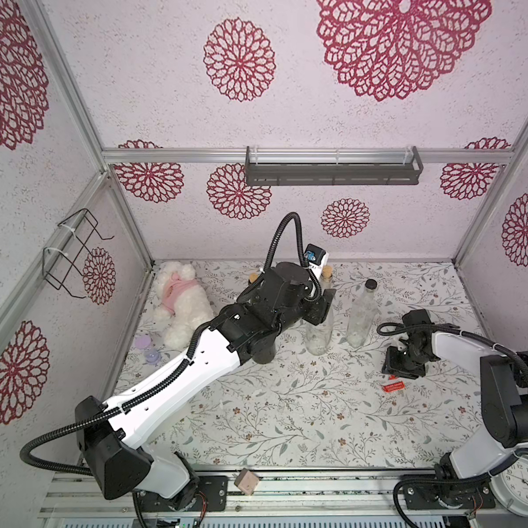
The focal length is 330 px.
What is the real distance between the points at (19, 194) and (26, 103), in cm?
19.8
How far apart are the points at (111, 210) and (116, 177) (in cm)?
10.6
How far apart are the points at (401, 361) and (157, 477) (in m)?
0.604
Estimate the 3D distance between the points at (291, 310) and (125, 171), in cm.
77.6
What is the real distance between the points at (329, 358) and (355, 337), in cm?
12.0
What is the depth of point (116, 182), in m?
1.006
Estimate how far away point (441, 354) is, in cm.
67.2
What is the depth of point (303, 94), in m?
0.836
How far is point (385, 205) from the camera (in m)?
1.108
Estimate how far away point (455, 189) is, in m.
1.062
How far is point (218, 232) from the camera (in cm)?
117.7
